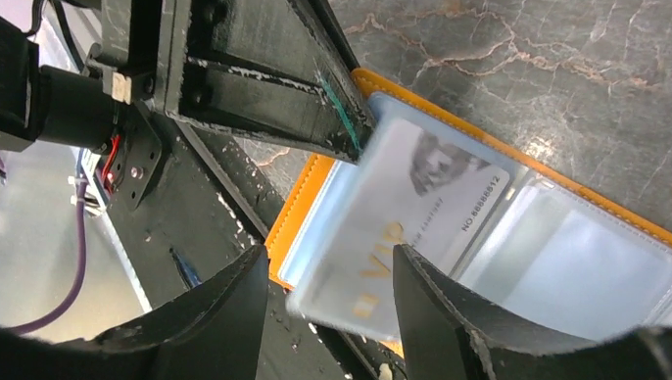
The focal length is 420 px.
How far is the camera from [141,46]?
0.14 meters

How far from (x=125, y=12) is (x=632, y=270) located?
182 millimetres

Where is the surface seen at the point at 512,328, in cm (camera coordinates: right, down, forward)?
(3.1, 2.5, 7.4)

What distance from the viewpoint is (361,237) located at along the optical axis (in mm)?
163

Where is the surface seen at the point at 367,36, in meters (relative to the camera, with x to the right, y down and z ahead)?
(0.017, -0.081, 0.227)

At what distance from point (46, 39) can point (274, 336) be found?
0.52 m

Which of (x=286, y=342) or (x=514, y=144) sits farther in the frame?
(x=286, y=342)

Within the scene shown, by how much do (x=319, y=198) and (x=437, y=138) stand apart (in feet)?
0.17

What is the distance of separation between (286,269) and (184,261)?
152 mm

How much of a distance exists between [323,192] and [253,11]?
0.07 meters

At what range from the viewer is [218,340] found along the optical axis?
82mm

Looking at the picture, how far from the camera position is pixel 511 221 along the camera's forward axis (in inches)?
6.33

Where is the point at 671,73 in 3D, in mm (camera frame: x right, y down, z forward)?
(114, -39, 145)

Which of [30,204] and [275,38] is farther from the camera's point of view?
[30,204]

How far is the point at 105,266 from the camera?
0.38m

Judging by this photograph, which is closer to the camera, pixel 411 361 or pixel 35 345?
pixel 35 345

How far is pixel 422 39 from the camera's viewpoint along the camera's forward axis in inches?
8.13

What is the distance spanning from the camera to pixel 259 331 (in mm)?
124

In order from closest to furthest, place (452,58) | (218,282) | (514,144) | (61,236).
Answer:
1. (218,282)
2. (514,144)
3. (452,58)
4. (61,236)

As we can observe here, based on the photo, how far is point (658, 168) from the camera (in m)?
0.14

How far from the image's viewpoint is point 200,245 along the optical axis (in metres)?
0.30

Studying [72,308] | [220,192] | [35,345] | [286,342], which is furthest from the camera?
[72,308]

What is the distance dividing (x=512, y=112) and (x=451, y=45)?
45mm
